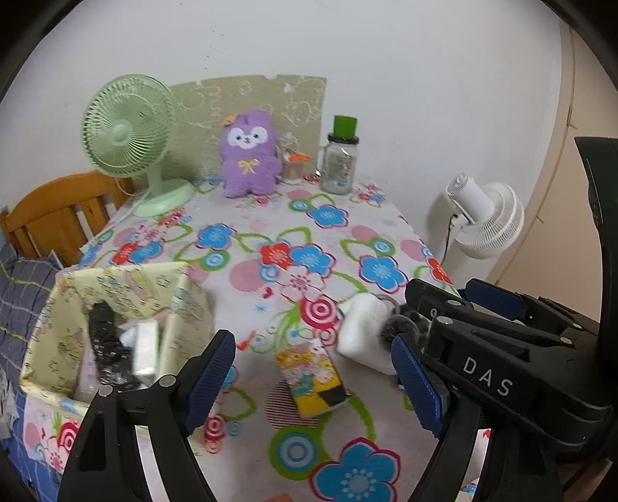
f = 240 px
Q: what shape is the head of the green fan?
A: it's round.
Q: What is the depth value of pixel (x=148, y=229) (cm)? Reply in plain English.
A: The depth is 40.3 cm.
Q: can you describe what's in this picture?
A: a gripper with black and blue fingers reaches over a flower-patterned table holding a green fan, a purple plush toy, a jar with a green lid, an open box of items and a small yellow packet, with a white fan on the wall nearby.
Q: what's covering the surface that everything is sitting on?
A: a colourful floral tablecloth
Q: i need the depth for pixel (x=240, y=397)
Use cm. Reply in plain English.
A: Somewhere near 20.7 cm.
